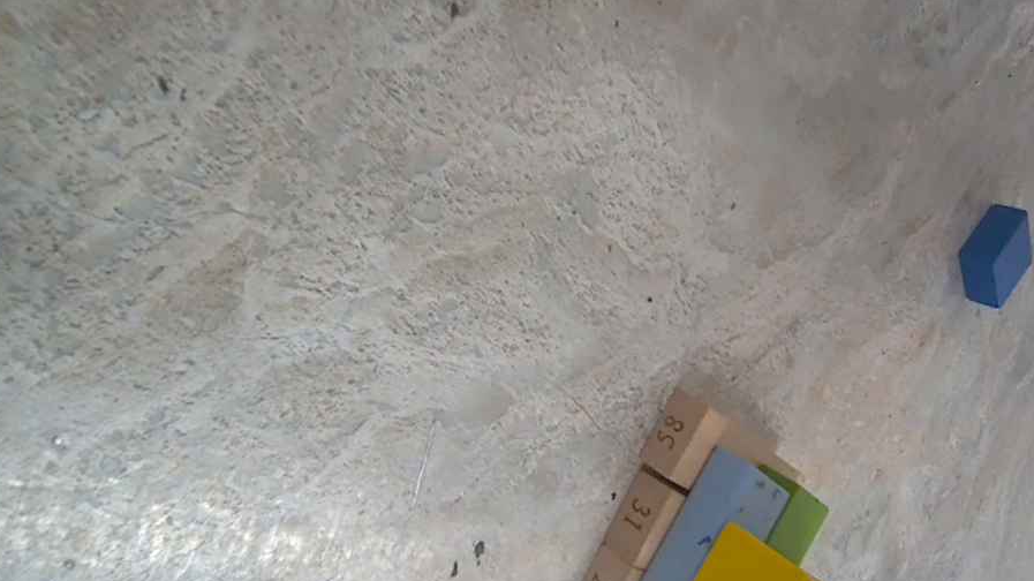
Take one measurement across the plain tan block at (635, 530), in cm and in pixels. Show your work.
Real span ≈ 2.6 cm
Edges: (620, 558), (663, 480)
Apparent span = √((663 - 620)² + (558 - 480)²) = 89 px
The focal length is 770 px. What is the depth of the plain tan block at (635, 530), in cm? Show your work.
Distance = focal length × real span / apparent span = 770 × 2.6 / 89 = 22.5 cm
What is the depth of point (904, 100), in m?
0.275
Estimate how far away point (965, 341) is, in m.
0.369
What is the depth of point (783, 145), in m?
0.242
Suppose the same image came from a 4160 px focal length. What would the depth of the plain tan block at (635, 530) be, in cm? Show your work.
Distance = focal length × real span / apparent span = 4160 × 2.6 / 89 = 121.5 cm
